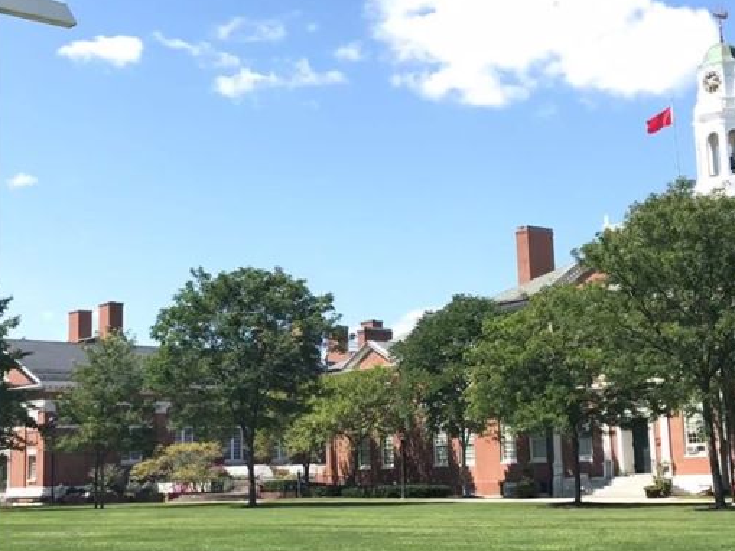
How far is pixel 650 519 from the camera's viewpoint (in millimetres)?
30264

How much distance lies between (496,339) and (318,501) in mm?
15704

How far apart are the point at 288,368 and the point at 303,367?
3.01ft

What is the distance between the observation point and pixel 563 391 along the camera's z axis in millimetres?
42140

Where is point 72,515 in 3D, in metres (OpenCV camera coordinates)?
(-10.70, 8.73, 43.88)

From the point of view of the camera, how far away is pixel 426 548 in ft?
68.5

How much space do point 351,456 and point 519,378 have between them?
30.5 metres

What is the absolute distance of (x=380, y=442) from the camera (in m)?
68.9

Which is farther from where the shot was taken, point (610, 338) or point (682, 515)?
point (610, 338)

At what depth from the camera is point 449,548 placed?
20.7 meters

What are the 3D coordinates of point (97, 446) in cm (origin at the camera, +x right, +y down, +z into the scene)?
(-1492, 945, 6668)

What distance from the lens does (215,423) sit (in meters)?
55.7

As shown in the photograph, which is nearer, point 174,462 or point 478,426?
point 478,426

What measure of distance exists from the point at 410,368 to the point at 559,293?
20095 mm

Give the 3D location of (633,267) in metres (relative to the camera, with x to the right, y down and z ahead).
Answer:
(8.48, -0.26, 39.23)

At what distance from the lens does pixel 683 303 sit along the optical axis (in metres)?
39.2

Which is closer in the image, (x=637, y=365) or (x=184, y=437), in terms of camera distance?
(x=637, y=365)

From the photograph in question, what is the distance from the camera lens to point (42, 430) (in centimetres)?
6256

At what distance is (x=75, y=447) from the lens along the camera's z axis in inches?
2599

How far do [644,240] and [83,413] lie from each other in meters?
37.0

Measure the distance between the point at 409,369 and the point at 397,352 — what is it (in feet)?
6.92

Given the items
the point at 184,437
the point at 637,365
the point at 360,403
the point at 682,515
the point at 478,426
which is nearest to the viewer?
the point at 682,515

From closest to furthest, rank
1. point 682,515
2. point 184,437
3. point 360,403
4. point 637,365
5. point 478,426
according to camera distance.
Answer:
point 682,515 → point 637,365 → point 478,426 → point 360,403 → point 184,437
